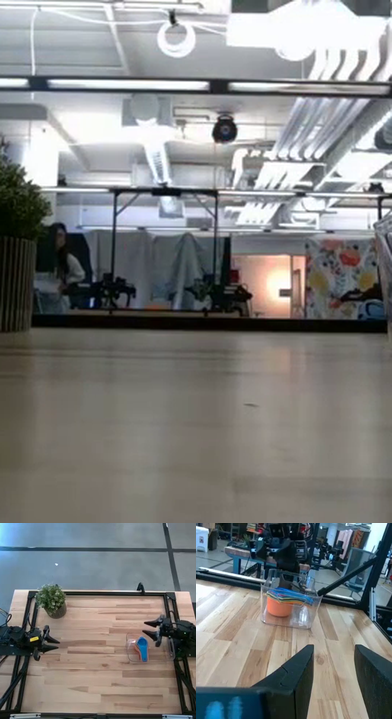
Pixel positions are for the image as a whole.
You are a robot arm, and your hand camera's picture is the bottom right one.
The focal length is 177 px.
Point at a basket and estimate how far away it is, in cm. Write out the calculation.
Pixel: (290, 604)
Edge pixels: (261, 595), (319, 603)
Size in the image = sqrt((319 - 261)^2 + (603 - 595)^2) = 59 px
True size: about 15.8 cm
Depth = focal length * true size / size in the image = 177 * 15.8 / 59 = 47.4 cm
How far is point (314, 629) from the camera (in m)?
0.532
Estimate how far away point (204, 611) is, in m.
0.472
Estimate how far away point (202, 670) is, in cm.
29.8
